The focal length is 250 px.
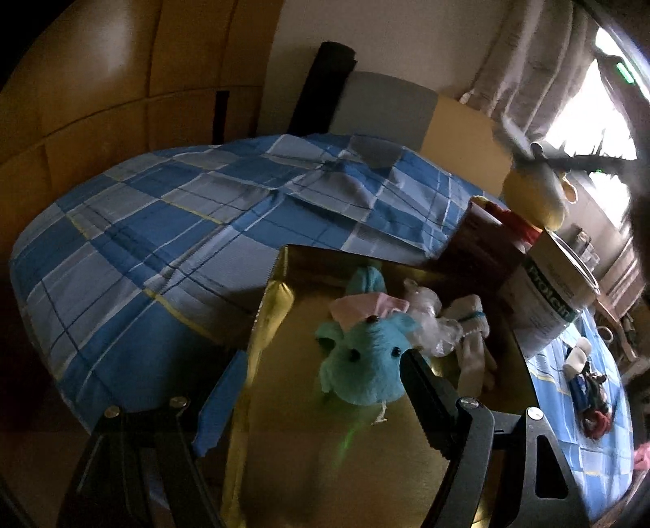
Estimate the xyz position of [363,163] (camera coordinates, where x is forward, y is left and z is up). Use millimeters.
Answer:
(640, -115, 338)

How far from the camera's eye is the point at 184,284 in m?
0.252

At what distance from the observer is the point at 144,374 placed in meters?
0.169

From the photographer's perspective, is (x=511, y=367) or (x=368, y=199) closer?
(x=511, y=367)

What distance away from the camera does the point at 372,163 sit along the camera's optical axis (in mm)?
642

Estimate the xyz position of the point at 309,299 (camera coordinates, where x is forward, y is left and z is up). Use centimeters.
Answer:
(27.6, 1.5, -1.7)

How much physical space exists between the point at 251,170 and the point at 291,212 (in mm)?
202

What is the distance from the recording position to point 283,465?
15.0 centimetres

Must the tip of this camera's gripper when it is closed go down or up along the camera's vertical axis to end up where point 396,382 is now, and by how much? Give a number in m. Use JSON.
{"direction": "down", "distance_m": 0.038}

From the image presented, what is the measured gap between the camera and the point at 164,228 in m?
0.313

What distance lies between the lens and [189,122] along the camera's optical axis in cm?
73.5

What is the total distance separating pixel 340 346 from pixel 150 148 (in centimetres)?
92.1

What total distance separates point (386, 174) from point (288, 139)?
30.5cm

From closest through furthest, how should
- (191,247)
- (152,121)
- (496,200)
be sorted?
(191,247) < (152,121) < (496,200)

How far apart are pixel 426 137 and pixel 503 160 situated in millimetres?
344

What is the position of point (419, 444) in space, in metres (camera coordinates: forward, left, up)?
(0.176, -0.085, -0.143)

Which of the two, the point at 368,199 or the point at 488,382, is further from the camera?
the point at 368,199

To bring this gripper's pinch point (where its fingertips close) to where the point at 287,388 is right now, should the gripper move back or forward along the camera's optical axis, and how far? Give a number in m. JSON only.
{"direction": "forward", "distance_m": 0.068}

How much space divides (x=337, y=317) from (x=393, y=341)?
77mm

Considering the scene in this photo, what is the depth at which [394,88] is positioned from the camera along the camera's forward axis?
738mm

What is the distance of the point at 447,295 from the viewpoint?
0.281 meters

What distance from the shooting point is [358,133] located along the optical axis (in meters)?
0.851

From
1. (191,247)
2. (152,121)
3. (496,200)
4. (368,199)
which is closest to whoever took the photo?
(191,247)

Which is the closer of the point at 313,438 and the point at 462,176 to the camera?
the point at 313,438

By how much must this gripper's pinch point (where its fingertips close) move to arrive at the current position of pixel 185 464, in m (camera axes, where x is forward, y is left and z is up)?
(-0.087, 0.035, -0.011)

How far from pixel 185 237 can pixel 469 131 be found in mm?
1024

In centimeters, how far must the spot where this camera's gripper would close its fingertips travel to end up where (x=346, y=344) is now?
5.9
